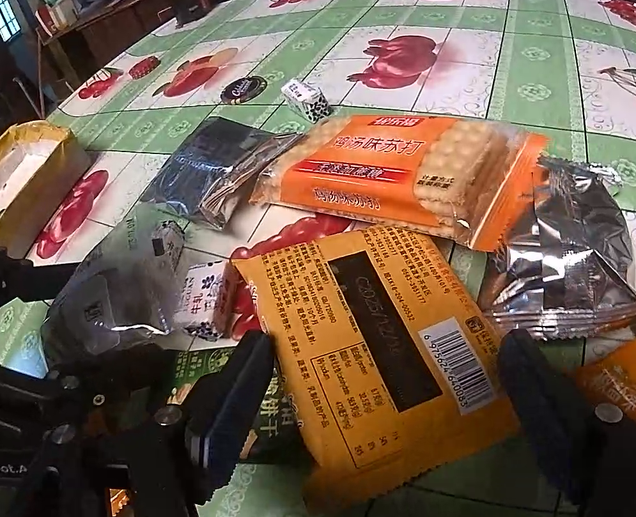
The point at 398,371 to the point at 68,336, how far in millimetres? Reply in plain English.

Around 124 mm, point to point.

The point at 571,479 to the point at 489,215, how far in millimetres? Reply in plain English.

Around 100 mm, point to point.

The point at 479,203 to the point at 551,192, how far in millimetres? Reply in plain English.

Around 32 mm, point to point.

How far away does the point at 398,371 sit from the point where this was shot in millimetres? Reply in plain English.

Close to 115 mm.

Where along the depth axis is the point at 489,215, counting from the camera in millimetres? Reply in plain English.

134 mm.

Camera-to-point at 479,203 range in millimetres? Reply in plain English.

Looks like 136 mm.

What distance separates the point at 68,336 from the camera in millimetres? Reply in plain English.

Looks like 130 mm.

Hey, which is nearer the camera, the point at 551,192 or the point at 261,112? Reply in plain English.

The point at 551,192 is closest.

